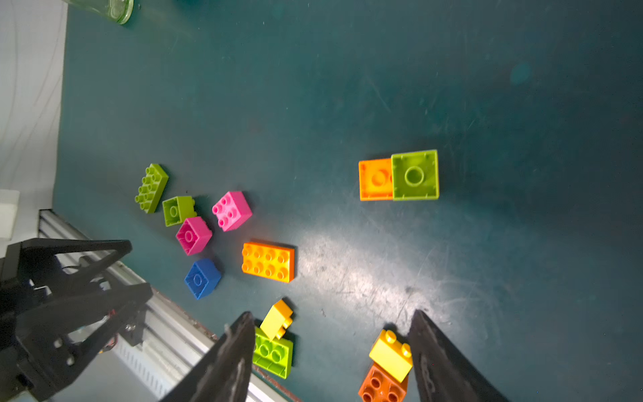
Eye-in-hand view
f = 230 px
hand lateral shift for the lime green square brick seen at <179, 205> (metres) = 0.19 to the left
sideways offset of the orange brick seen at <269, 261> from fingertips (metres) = 0.07 to the left
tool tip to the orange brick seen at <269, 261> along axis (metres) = 0.13
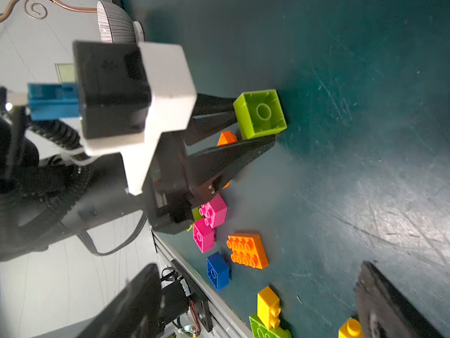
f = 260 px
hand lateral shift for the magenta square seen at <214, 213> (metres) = 0.05 to the left
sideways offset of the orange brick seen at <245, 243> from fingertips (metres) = 0.01 to the left
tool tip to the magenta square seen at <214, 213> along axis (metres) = 0.19
